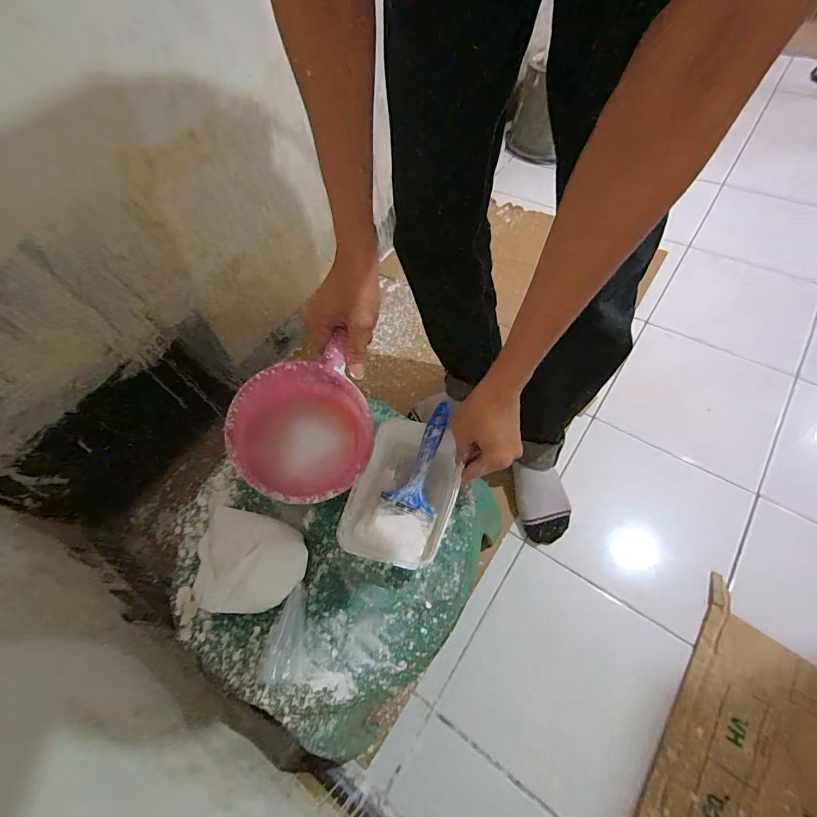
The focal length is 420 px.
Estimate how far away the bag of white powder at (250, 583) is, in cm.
47.8
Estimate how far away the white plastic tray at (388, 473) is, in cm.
51.8
